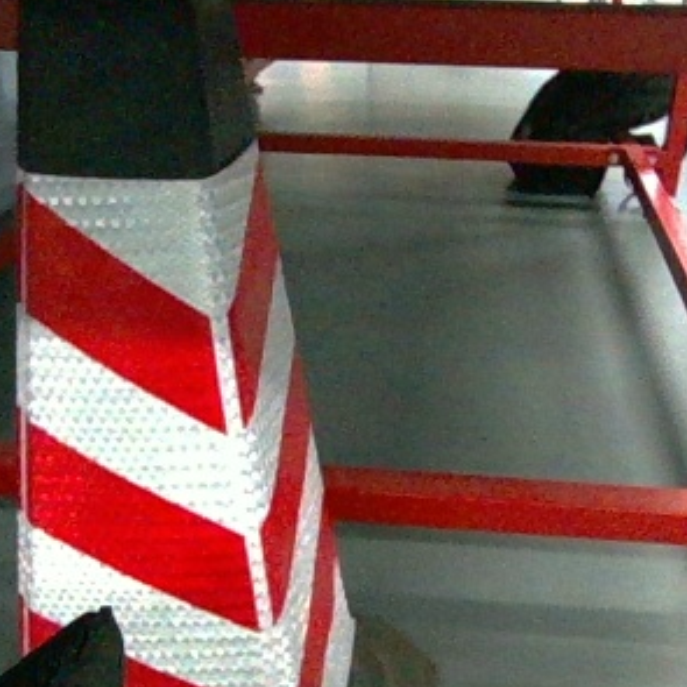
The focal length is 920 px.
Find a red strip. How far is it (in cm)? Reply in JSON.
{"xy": [82, 289], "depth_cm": 48.1}
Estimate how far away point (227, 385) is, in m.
0.500
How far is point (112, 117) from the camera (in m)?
0.446
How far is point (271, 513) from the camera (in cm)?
55.4
